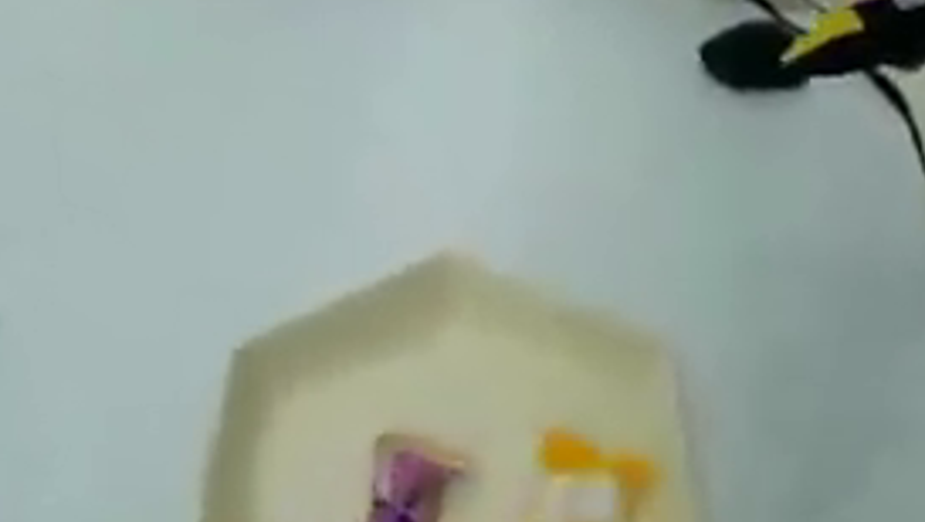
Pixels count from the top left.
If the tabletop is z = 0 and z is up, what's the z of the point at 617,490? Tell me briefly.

Its height is 2.1 centimetres.

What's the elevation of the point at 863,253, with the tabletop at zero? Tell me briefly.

Its height is 0.0 centimetres.

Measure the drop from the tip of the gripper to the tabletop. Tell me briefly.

The tips are 16.8 centimetres up.

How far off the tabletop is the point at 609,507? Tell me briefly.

Its height is 2.2 centimetres.

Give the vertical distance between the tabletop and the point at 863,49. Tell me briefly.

It's 13.8 centimetres up.

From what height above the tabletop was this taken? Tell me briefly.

It's 29.1 centimetres up.

